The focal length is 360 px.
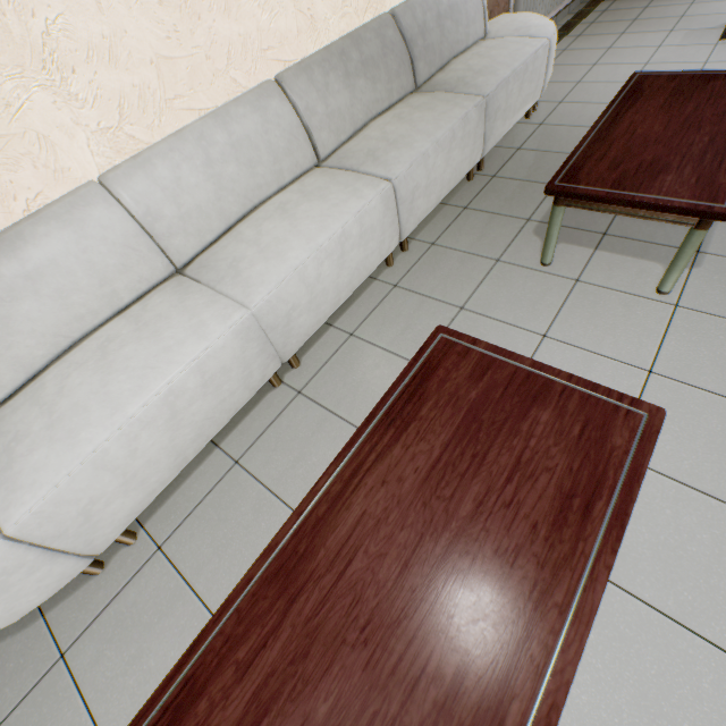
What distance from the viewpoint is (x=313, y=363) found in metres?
2.22

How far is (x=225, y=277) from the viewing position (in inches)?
73.6

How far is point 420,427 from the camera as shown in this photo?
1244 millimetres

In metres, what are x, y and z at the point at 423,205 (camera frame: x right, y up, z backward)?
(0.43, 1.10, -2.54)

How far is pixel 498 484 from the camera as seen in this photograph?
1.08 meters

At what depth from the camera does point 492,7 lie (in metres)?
3.85

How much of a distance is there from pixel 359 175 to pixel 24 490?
7.38 ft

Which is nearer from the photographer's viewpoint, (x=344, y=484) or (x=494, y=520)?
(x=494, y=520)

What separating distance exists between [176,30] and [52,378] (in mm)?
1806

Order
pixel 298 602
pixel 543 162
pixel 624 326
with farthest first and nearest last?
1. pixel 543 162
2. pixel 624 326
3. pixel 298 602

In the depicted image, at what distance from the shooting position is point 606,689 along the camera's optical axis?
3.79 ft

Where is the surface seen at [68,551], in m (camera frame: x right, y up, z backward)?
(-1.20, -0.77, -1.48)

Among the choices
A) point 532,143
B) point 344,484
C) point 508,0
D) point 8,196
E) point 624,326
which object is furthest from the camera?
point 508,0

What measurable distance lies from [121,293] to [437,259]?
1.94 meters

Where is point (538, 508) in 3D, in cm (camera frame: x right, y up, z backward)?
(49, -41, -102)

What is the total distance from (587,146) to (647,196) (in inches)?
23.2

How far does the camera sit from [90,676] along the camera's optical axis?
4.78 ft

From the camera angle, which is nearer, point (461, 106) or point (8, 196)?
point (8, 196)

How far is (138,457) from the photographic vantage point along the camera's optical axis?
154 cm

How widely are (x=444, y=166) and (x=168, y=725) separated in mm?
3013

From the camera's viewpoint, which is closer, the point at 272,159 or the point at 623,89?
the point at 272,159

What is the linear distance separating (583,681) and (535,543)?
2.09 ft
